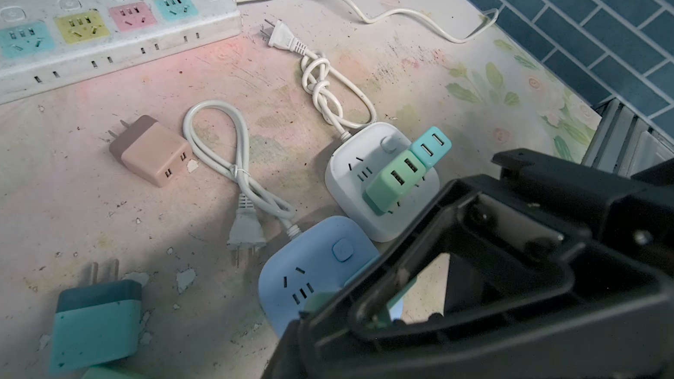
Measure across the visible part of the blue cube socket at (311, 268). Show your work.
True size ~ 9.4 cm
Endpoints: (262, 308), (361, 229)
Apparent size = sqrt((361 - 262)**2 + (308 - 229)**2) = 127 px
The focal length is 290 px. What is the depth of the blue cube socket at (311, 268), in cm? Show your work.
Distance from the camera = focal length * true size / apparent size = 290 * 9.4 / 127 = 21.5 cm
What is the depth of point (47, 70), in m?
0.246
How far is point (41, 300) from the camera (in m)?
0.199
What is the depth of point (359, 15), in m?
0.409
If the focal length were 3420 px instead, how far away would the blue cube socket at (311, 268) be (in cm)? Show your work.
Distance from the camera = focal length * true size / apparent size = 3420 * 9.4 / 127 = 253.1 cm
